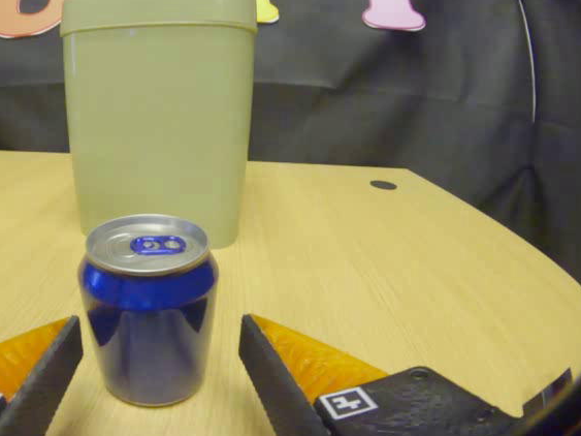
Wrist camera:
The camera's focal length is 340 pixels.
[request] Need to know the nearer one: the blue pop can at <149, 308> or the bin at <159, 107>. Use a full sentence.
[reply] Comparing the blue pop can at <149, 308> and the bin at <159, 107>, the smaller distance from the camera belongs to the blue pop can.
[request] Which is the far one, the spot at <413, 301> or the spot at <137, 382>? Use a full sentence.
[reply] Between the spot at <137, 382> and the spot at <413, 301>, the one that lies farther from the camera is the spot at <413, 301>.
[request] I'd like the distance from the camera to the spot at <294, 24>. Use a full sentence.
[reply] The spot at <294, 24> lies at roughly 66.5 cm from the camera.
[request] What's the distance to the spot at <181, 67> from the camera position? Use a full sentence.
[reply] Relative to the camera, the spot at <181, 67> sits at a depth of 25.8 cm.
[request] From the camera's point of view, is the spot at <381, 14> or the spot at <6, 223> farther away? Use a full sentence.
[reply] Comparing how far the spot at <6, 223> and the spot at <381, 14> are from the camera, the farther is the spot at <381, 14>.
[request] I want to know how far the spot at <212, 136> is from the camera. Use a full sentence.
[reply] The depth of the spot at <212, 136> is 30.3 cm.
